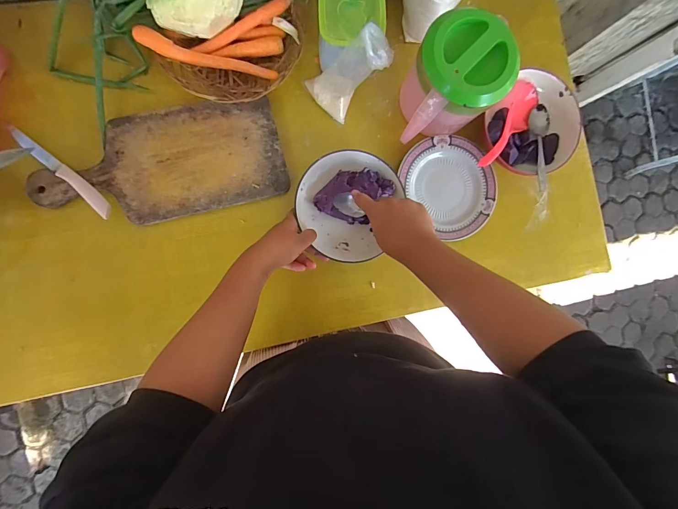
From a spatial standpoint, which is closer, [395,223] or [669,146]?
[395,223]

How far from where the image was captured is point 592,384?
0.26m

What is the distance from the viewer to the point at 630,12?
0.78 meters

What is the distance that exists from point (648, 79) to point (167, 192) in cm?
185.8

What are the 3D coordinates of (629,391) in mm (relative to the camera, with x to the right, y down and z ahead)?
(202, 95, 246)

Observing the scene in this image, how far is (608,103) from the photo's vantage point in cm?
157.5

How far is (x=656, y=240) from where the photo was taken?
161.5cm

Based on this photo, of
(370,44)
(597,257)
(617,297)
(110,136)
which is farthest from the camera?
(617,297)

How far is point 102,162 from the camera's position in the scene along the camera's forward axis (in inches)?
21.18

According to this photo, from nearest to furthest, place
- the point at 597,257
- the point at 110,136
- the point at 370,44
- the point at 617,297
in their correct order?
1. the point at 370,44
2. the point at 110,136
3. the point at 597,257
4. the point at 617,297

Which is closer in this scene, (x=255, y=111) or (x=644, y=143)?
(x=255, y=111)

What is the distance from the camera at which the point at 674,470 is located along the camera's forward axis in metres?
0.20

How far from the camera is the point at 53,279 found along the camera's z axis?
0.53 metres

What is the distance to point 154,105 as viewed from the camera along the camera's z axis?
1.883ft

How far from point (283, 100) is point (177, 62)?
16.9cm

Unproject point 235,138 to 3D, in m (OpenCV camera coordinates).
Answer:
(-0.165, -0.186, 0.566)

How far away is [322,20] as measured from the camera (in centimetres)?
50.5

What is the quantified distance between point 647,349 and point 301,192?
1.90 meters

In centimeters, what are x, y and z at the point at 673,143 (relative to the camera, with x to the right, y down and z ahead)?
(153.9, -51.0, 162.7)

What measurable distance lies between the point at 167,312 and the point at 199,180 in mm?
212

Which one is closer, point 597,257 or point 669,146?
point 597,257

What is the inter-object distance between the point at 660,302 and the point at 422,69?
6.026 feet

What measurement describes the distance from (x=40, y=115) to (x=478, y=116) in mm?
686
